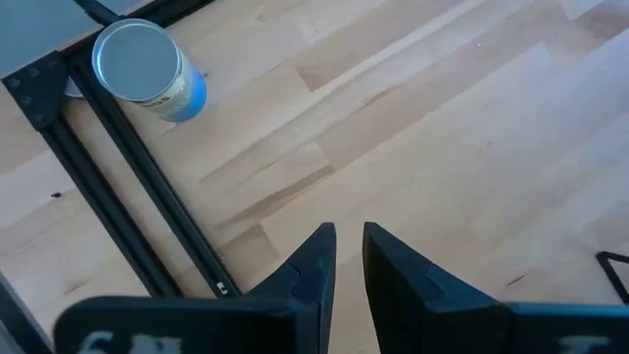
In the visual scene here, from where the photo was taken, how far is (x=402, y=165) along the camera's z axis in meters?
0.385

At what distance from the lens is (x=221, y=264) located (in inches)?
13.99

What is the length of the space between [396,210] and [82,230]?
35.4 centimetres

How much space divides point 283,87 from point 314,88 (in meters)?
0.037

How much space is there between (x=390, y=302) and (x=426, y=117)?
0.350m

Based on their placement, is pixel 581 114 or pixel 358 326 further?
pixel 581 114

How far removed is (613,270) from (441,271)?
516 millimetres

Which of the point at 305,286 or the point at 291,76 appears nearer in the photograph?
the point at 305,286

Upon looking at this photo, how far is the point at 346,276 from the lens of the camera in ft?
1.237

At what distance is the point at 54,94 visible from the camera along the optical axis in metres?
0.319

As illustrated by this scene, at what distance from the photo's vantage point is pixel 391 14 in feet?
1.259

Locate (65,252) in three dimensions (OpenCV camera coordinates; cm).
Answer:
(-27.3, 7.8, 34.1)

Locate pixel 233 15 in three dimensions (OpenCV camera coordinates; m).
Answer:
(-0.096, -0.189, 0.362)

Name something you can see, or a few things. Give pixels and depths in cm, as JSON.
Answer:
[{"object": "blue can", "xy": [147, 67], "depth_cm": 26.2}]

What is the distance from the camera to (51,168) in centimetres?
33.9

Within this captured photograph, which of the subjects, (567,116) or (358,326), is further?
(567,116)

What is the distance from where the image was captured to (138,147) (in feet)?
1.105

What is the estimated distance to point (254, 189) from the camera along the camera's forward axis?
14.38 inches
